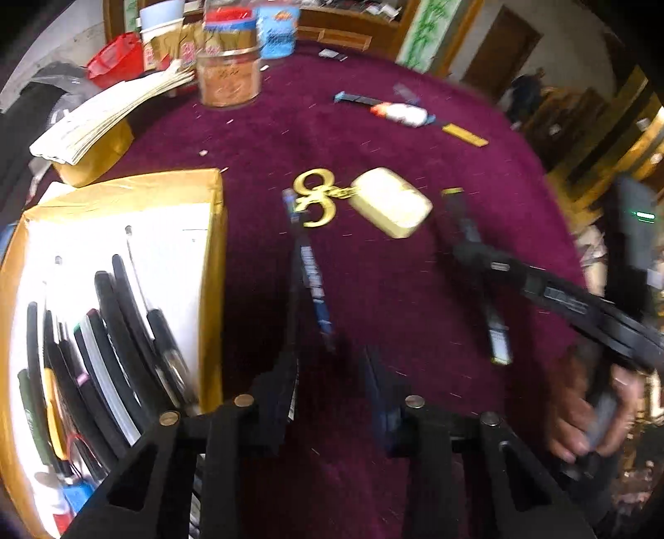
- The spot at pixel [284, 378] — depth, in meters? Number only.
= 0.091
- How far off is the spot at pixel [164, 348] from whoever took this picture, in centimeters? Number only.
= 12.9
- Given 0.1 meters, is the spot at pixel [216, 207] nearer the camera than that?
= no
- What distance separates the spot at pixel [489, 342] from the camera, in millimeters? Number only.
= 189
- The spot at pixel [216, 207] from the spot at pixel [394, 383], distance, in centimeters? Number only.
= 14.2
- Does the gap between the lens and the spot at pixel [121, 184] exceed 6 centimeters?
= yes
